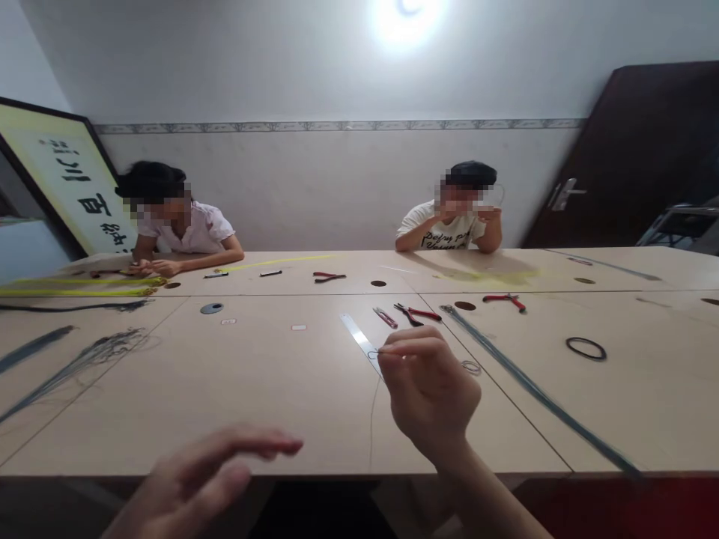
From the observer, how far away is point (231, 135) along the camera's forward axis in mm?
1642

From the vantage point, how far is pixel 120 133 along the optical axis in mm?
1438

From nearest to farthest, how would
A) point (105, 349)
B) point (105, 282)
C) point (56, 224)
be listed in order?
point (105, 349) → point (105, 282) → point (56, 224)

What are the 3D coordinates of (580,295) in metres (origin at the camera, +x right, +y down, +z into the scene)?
(0.679, 0.107, 0.869)

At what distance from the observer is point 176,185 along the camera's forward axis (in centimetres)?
81.5

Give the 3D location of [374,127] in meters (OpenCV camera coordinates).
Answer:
(0.097, -1.380, 1.779)

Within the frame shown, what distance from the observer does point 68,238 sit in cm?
139.3

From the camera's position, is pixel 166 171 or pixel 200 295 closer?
pixel 200 295

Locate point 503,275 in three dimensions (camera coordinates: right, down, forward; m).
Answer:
(0.516, 0.032, 0.972)

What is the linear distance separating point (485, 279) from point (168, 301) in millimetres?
1077

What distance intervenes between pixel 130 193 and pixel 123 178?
0.07 meters

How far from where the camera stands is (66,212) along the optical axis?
4.316 feet

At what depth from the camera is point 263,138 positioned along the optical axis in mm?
1709

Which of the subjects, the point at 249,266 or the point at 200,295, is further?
the point at 249,266

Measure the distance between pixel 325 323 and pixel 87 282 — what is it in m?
0.97

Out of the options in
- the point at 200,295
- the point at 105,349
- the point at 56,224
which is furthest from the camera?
the point at 56,224

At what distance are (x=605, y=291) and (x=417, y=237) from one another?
66.4 cm

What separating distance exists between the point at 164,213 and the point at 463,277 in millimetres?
1192

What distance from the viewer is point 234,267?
94.3 centimetres

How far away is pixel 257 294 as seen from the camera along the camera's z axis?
2.352 ft

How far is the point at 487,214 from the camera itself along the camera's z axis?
39.76 inches

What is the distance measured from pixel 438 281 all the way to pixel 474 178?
2.054 feet
